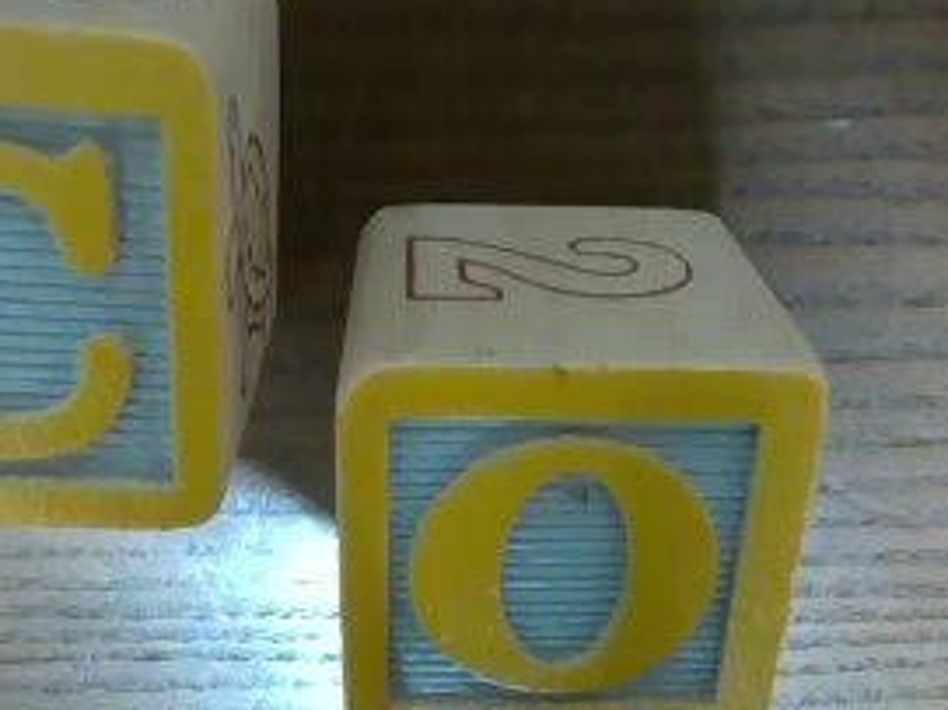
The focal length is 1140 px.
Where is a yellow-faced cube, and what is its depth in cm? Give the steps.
Location: (578, 407)
Endpoints: (341, 475), (813, 475)
Size in pixels = 813 - 341 = 472 px
Real size ≈ 2.9 cm
Depth = focal length · real size / size in pixels = 1140 · 2.9 / 472 = 7.0 cm
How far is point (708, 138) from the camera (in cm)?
9.1
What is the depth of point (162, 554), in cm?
10.6
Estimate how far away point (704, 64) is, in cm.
8.9
